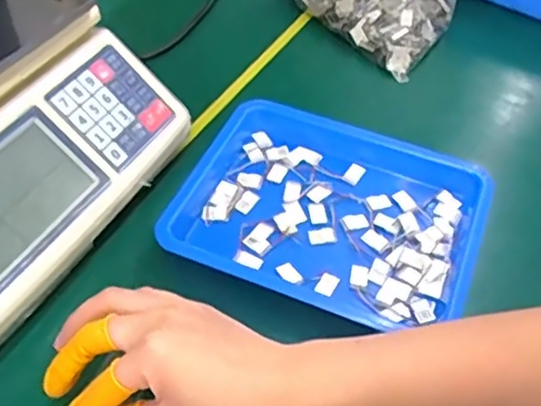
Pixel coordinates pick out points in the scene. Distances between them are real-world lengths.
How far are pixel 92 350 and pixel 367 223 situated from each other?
0.751 ft

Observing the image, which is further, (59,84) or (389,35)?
(389,35)

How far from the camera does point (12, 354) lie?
0.414 metres

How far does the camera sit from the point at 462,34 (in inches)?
26.50

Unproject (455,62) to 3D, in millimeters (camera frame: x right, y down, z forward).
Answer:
(191, -145, 656)

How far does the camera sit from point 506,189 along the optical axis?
0.522m

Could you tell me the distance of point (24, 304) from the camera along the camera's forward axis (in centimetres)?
40.9

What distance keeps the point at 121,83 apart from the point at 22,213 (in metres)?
0.128

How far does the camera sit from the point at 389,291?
0.448 m

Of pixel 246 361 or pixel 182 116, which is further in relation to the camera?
pixel 182 116

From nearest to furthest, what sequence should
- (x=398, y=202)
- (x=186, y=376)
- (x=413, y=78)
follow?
(x=186, y=376) < (x=398, y=202) < (x=413, y=78)

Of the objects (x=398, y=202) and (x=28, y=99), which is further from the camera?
(x=398, y=202)

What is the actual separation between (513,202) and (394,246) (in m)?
0.118

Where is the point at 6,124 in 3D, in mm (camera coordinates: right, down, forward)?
(-178, -53, 432)

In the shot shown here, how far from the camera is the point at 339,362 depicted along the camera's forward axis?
1.130 feet

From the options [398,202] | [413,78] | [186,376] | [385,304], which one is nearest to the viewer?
[186,376]

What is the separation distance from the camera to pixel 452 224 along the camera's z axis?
0.493 metres

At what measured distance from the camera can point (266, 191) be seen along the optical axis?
0.503 m

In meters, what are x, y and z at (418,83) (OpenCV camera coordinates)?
(0.144, -0.117, 0.619)

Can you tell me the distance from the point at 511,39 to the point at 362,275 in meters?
0.383

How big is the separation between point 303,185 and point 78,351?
0.226m

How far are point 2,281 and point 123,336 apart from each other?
11.1 cm

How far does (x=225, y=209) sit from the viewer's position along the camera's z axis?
0.489m
